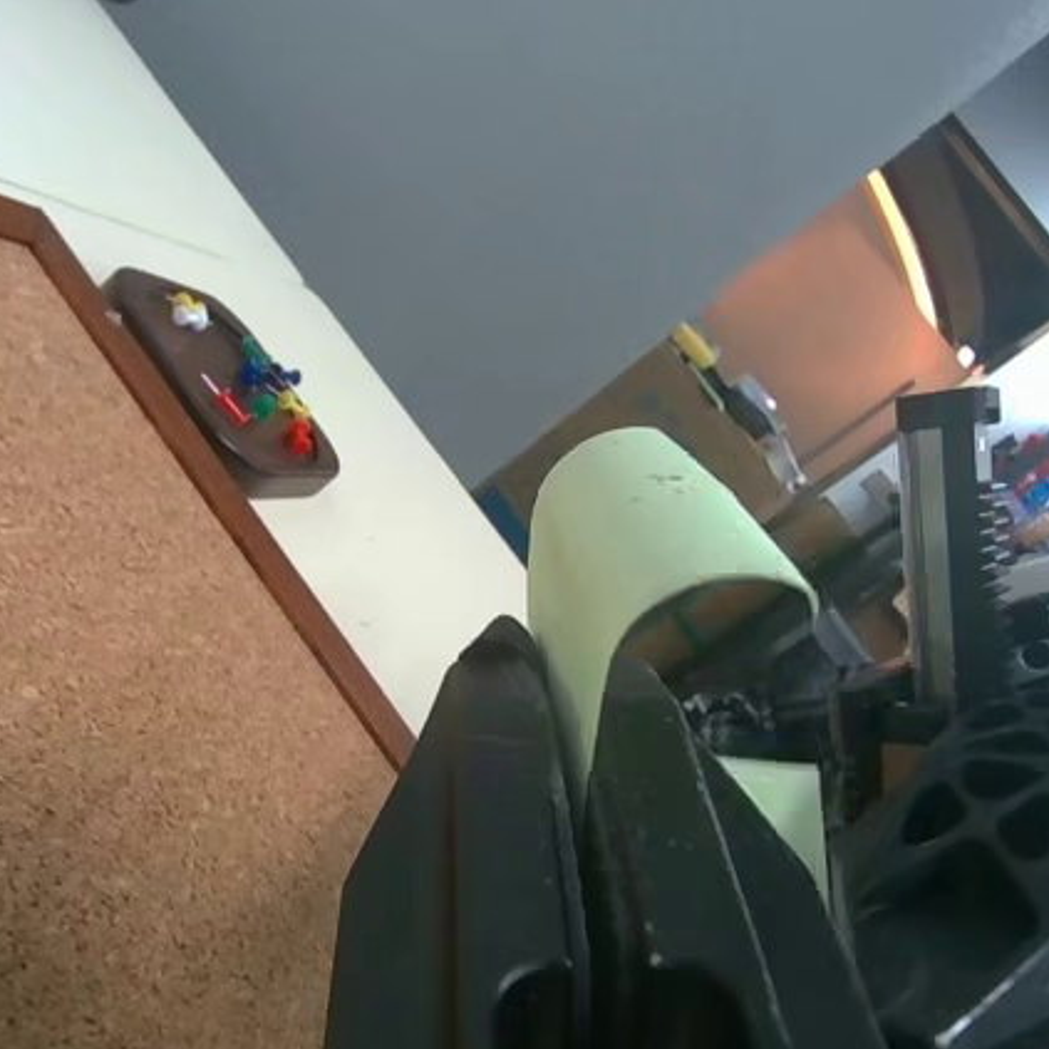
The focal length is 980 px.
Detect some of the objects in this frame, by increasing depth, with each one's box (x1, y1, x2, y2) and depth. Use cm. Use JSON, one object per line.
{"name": "dark brown tray", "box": [102, 268, 340, 498], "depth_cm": 32.2}
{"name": "colorful push pin", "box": [169, 290, 211, 332], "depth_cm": 34.0}
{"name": "colorful push pin", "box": [283, 419, 315, 459], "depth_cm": 35.8}

